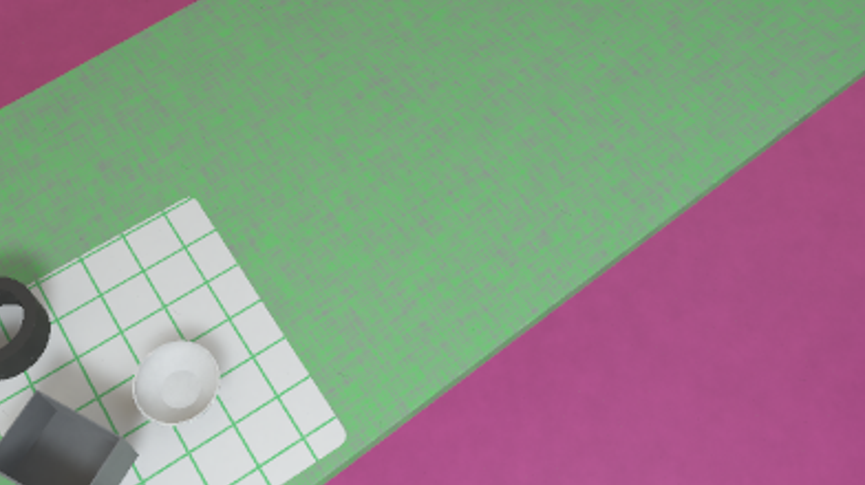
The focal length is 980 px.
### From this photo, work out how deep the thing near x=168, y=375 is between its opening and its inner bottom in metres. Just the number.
0.024

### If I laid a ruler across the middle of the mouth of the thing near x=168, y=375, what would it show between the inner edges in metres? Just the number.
0.089

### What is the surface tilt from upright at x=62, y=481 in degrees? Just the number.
90

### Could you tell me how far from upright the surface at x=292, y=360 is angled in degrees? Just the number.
89

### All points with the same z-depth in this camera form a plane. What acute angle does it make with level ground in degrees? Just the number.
26

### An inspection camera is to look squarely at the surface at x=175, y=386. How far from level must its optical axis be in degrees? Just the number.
89

